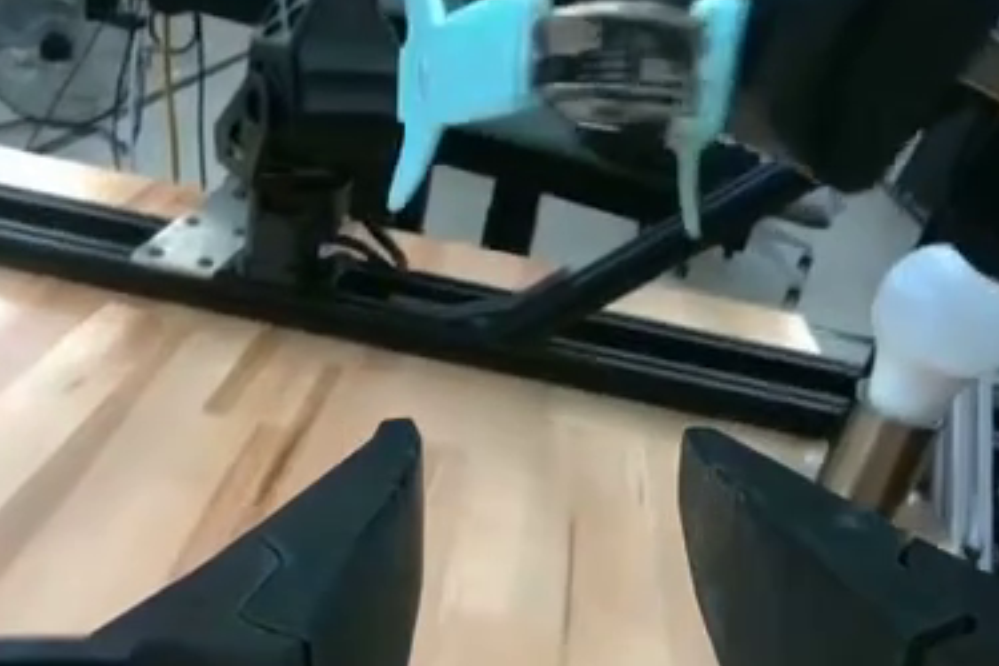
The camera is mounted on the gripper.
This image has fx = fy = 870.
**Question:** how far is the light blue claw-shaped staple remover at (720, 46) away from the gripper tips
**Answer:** 7.7 centimeters

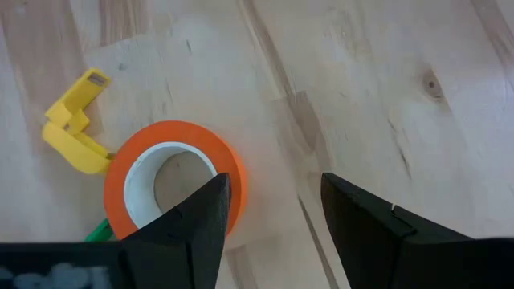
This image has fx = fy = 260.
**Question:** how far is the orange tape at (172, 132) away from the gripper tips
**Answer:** 5.4 centimeters

